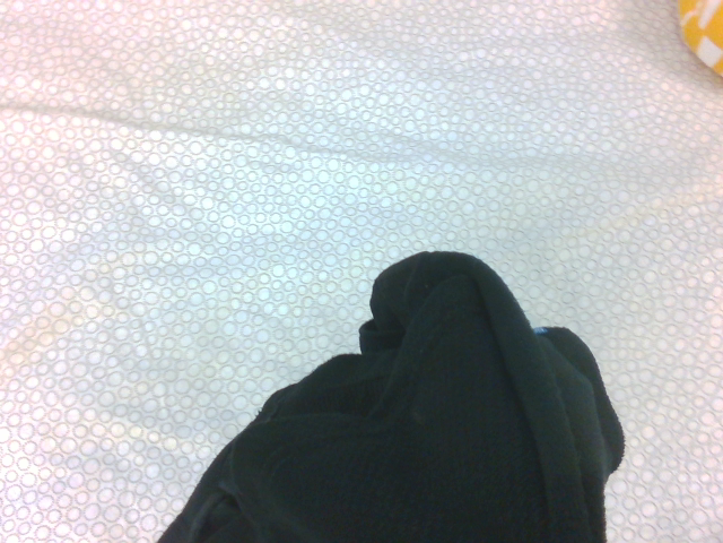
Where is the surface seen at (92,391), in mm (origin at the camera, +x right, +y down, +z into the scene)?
(-287, 134, 730)

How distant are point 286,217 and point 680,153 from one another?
0.478 metres

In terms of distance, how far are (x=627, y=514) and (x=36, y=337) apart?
646 millimetres

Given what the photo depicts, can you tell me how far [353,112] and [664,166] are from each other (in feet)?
1.248

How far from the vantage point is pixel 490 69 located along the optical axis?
872mm

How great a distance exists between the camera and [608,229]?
0.797 metres

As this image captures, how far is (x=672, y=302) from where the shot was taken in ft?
2.524

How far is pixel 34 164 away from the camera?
0.806m

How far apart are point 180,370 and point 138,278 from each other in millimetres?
116

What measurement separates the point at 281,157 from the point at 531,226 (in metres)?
0.310

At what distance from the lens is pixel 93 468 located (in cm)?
70.8

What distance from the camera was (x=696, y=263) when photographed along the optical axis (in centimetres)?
78.1

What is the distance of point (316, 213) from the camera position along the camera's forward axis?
32.06 inches

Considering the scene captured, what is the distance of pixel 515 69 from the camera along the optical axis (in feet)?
2.861

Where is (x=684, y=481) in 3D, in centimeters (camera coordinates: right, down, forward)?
(33.2, 22.4, 71.7)

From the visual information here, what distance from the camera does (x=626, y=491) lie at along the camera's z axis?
714 millimetres

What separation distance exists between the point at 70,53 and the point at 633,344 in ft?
2.464

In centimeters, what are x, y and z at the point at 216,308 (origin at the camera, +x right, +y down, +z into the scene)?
(-16.6, 4.8, 77.3)
